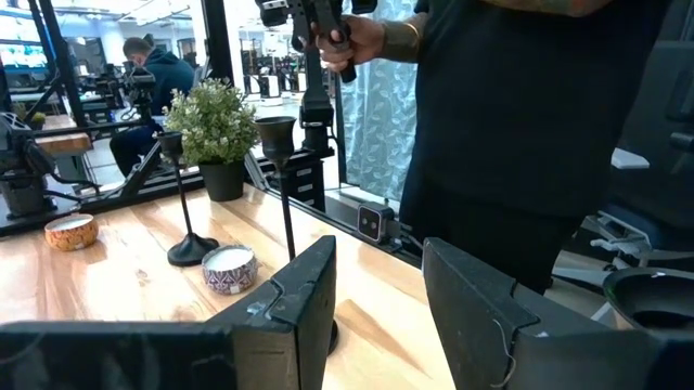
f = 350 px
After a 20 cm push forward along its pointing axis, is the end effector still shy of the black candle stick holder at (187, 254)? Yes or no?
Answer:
Yes.
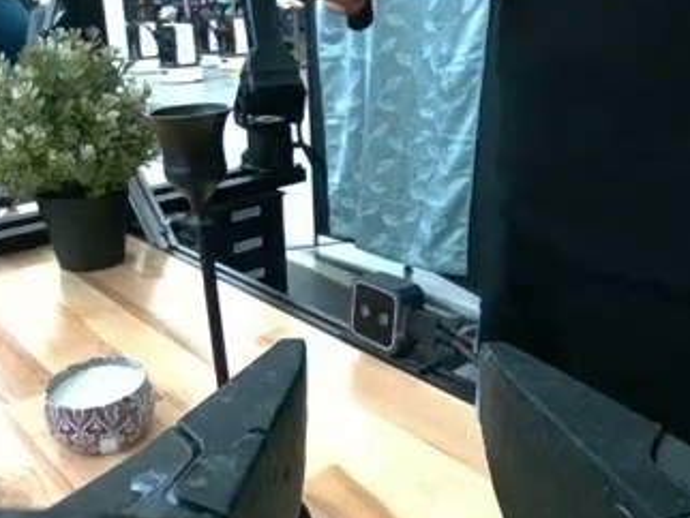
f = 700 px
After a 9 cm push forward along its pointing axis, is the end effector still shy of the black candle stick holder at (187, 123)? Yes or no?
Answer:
Yes.
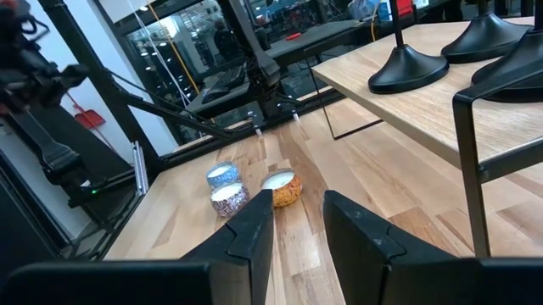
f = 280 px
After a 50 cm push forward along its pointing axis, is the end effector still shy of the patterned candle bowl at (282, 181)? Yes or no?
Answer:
No.
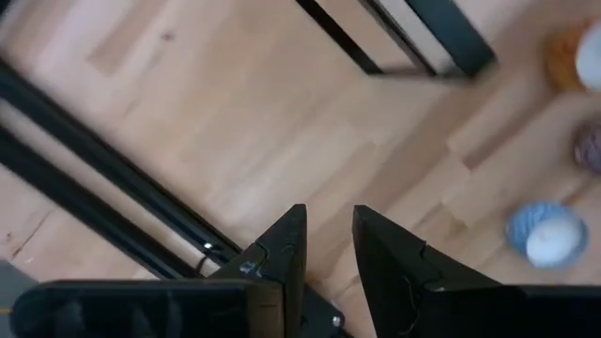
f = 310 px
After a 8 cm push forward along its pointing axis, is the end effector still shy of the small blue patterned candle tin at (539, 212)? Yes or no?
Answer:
Yes.
